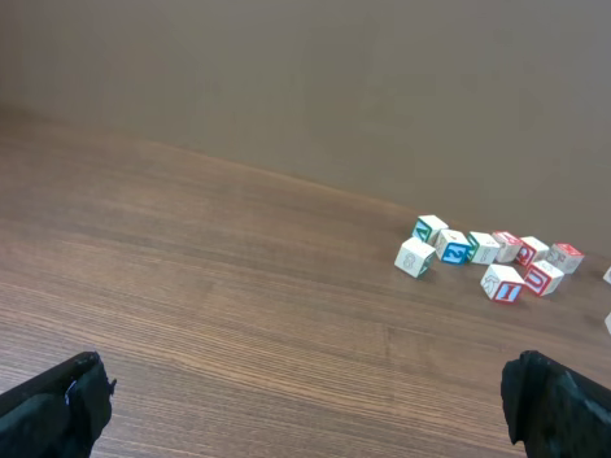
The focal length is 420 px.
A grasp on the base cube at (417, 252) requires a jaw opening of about 0.035 metres.
